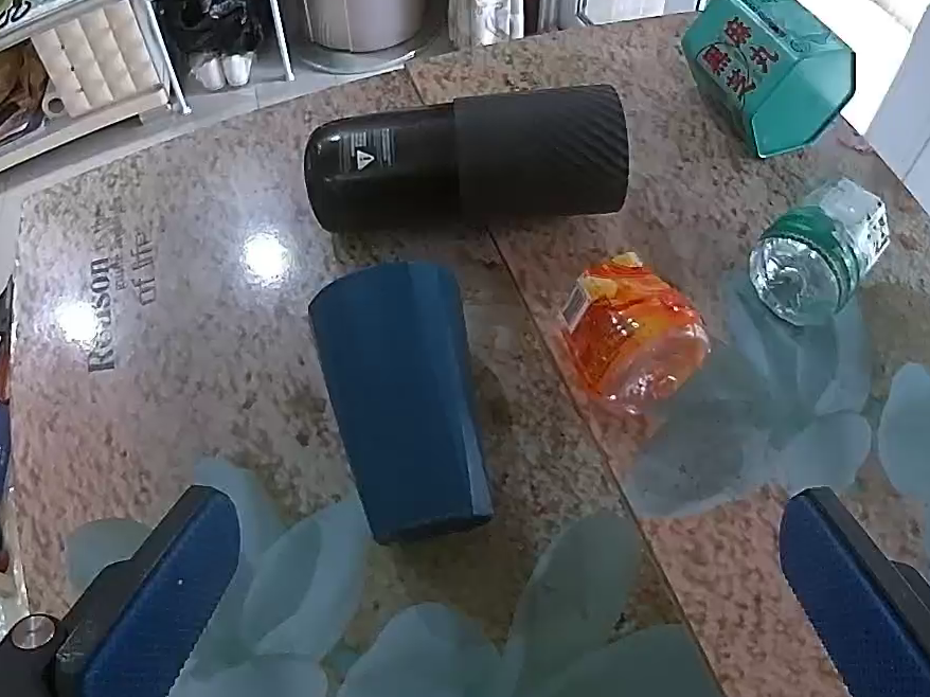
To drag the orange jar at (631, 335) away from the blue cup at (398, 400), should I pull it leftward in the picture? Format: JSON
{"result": "no"}
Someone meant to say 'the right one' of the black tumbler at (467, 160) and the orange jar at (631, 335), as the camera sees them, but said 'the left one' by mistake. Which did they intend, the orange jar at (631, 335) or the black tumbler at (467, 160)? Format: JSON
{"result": "the orange jar"}
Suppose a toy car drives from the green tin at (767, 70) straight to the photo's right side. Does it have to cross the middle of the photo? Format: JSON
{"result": "no"}
